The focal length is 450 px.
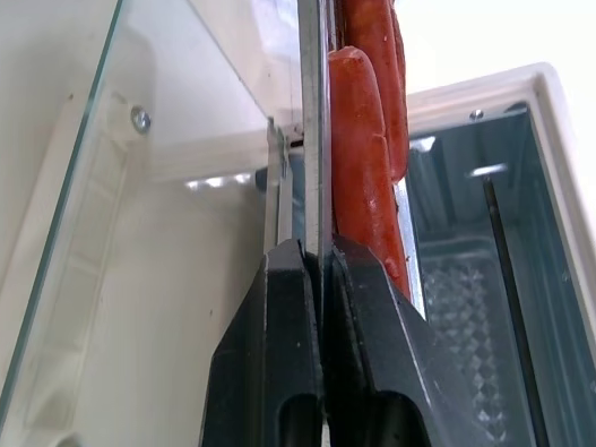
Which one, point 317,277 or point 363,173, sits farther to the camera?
point 363,173

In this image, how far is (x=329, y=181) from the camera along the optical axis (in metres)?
0.09

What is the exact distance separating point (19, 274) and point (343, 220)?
0.12 meters

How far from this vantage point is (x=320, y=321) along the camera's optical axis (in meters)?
0.07

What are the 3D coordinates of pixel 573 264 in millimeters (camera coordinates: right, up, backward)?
(125, -18, -206)

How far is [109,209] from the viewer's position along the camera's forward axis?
0.20 meters

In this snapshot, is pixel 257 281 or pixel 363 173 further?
pixel 363 173

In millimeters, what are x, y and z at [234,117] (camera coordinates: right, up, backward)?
(-50, 83, -346)

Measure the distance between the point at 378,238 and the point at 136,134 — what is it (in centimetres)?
17.1

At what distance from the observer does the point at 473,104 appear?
0.26 metres

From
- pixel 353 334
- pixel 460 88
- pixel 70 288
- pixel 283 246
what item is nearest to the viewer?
pixel 353 334

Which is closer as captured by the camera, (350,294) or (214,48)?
(350,294)

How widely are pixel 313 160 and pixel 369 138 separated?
2.8cm

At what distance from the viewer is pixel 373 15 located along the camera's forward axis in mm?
131

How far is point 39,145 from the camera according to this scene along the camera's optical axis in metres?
0.17

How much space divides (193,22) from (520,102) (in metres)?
0.22

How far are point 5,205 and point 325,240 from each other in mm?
132

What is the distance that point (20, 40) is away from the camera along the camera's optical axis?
172 mm

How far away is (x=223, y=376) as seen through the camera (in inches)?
2.46

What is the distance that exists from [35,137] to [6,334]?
0.246 ft

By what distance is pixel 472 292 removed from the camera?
0.35 m

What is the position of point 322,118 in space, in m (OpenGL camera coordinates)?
(0.005, 0.020, -0.084)

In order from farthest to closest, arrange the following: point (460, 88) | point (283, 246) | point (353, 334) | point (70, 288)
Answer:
point (460, 88)
point (70, 288)
point (283, 246)
point (353, 334)
